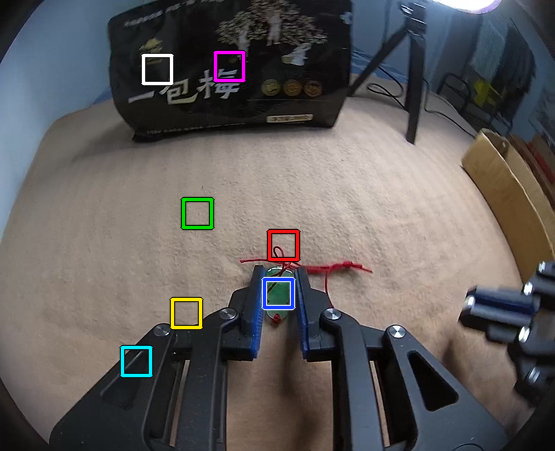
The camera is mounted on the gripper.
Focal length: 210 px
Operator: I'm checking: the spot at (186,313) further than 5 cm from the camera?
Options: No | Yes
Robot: Yes
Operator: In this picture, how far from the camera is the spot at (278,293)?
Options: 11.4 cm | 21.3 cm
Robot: 11.4 cm
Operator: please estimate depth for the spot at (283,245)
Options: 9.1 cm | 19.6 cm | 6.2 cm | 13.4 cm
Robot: 13.4 cm
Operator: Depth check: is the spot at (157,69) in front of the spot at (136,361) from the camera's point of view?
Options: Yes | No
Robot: No
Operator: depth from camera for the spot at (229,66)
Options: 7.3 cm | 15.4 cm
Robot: 15.4 cm
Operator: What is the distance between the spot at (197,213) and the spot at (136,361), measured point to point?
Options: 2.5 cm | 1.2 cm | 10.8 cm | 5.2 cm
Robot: 10.8 cm
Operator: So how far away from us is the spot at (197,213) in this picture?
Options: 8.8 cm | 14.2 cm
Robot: 14.2 cm
